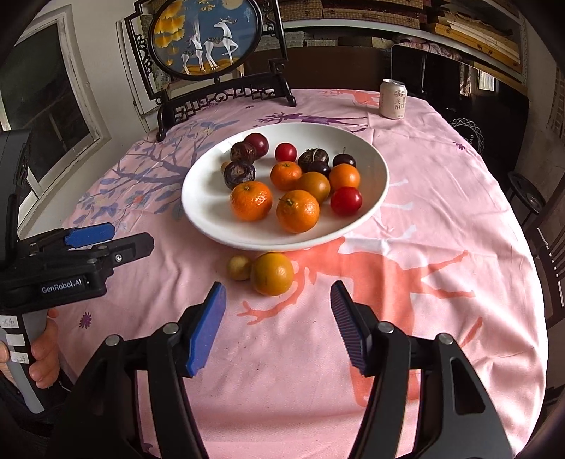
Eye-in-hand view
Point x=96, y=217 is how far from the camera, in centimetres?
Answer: Roughly 31.2 centimetres from the viewpoint.
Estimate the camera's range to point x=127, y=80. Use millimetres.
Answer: 916 millimetres from the camera.
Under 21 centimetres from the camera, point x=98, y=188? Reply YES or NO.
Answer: NO
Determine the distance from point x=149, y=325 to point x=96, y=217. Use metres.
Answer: Just about 0.294 metres.
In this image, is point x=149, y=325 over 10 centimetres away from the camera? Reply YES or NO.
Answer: YES
